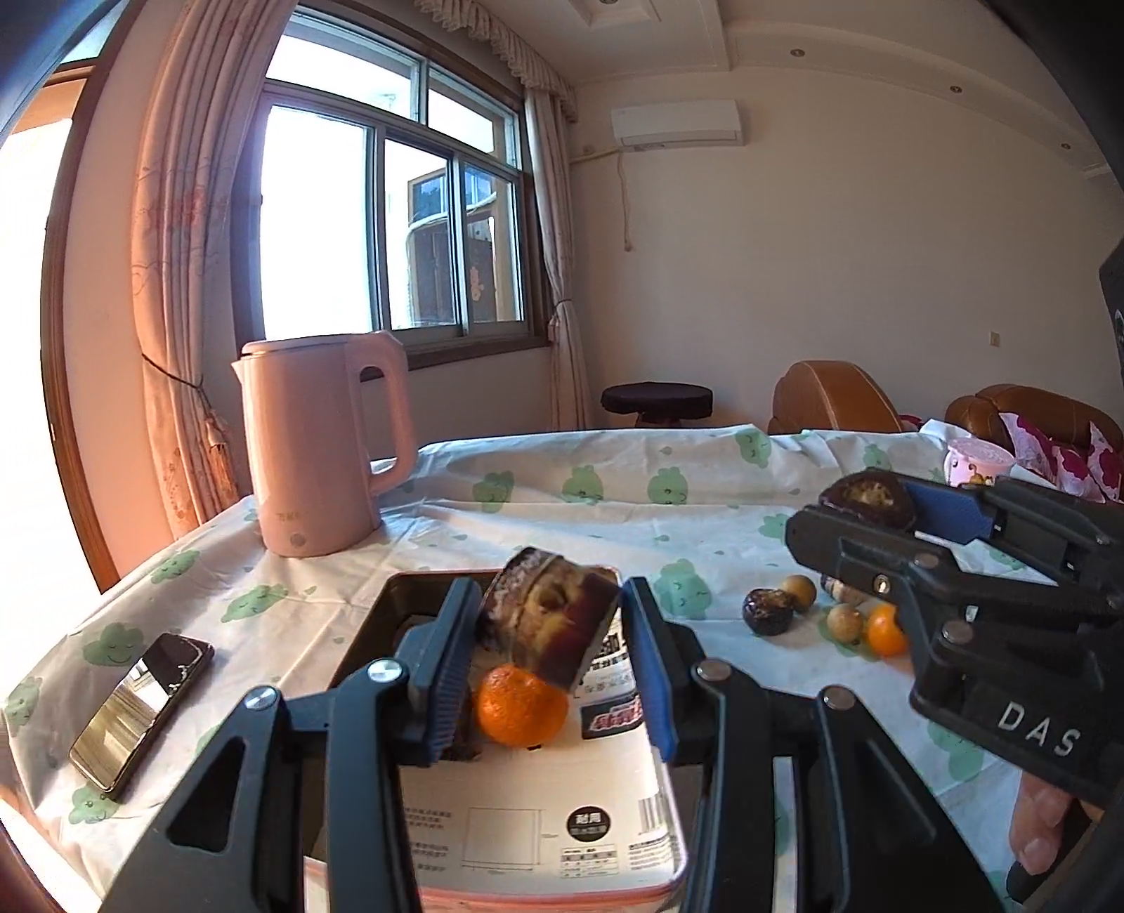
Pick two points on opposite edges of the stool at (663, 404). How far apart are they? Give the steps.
Actual span ≈ 58.2 cm
Endpoints: (600, 403), (713, 406)
Span in the image = sqrt((713 - 600)^2 + (406 - 403)^2) = 113 px
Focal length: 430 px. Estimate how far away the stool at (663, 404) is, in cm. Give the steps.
Depth = focal length * actual span / span in the image = 430 * 58.2 / 113 = 221.5 cm
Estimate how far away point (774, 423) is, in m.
2.007
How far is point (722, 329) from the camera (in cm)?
225.8
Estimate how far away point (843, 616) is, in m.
0.218
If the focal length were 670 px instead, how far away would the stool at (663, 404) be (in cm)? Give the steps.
Depth = focal length * actual span / span in the image = 670 * 58.2 / 113 = 345.1 cm
